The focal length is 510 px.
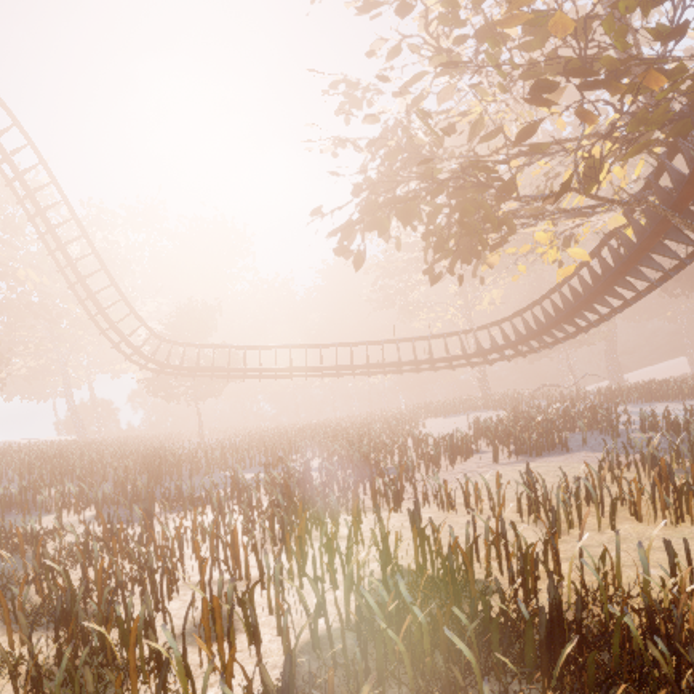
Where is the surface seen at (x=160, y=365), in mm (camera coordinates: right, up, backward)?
(-10253, -1104, -27231)

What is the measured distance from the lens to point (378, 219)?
13.0 m

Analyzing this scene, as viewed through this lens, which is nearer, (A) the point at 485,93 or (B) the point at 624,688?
(B) the point at 624,688

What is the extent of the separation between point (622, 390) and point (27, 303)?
44472mm

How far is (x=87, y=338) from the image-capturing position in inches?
1910

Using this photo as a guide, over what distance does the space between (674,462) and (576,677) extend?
11.3 m

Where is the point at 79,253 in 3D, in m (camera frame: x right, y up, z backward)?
(-24.09, 8.16, -45.15)

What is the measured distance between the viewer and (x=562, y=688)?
531cm

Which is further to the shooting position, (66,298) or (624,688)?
(66,298)

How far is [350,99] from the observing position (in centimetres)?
1758

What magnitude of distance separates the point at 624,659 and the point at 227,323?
67.9 m

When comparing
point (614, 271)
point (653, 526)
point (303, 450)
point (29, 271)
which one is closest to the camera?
point (653, 526)

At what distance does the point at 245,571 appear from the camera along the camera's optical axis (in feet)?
30.0

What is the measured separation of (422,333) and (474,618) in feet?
222

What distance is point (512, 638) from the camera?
6040 millimetres

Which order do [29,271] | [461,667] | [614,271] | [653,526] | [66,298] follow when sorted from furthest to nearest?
[66,298] > [29,271] > [614,271] > [653,526] > [461,667]

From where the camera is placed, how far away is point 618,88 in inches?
370

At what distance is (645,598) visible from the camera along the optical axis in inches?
229

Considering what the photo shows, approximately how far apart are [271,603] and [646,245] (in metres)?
13.3

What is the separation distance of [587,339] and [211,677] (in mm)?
55949

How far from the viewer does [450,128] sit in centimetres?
1272

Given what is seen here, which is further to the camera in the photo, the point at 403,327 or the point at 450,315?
the point at 403,327

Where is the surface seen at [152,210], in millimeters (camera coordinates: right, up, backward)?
(-27200, 18516, -71506)
